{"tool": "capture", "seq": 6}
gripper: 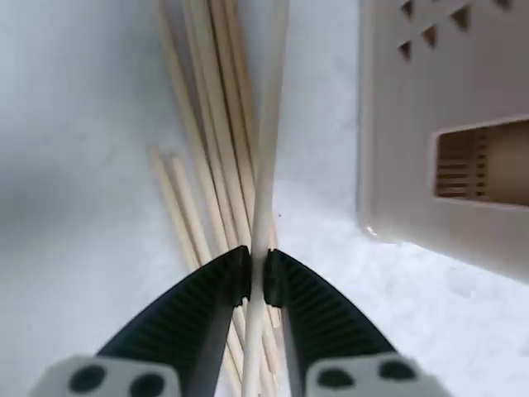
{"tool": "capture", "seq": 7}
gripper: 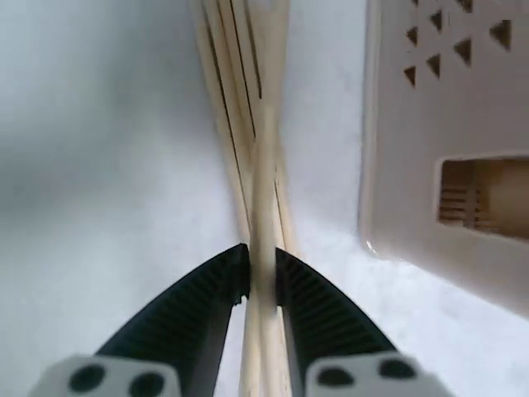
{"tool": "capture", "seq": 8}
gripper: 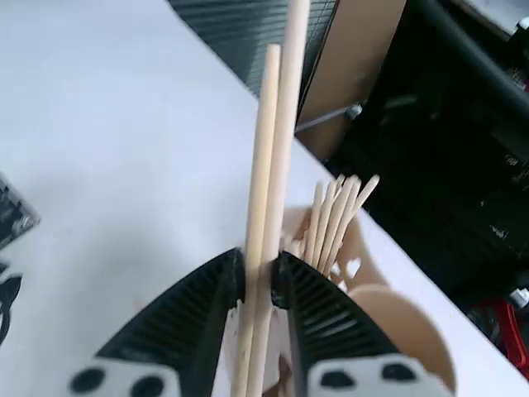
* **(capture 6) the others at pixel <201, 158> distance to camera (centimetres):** 17
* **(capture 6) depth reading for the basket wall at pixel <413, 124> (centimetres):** 14
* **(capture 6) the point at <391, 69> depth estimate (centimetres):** 16
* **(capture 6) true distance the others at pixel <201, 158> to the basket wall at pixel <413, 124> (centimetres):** 9
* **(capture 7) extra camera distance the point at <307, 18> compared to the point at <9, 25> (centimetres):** 3
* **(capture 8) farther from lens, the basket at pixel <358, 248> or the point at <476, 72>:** point at <476, 72>
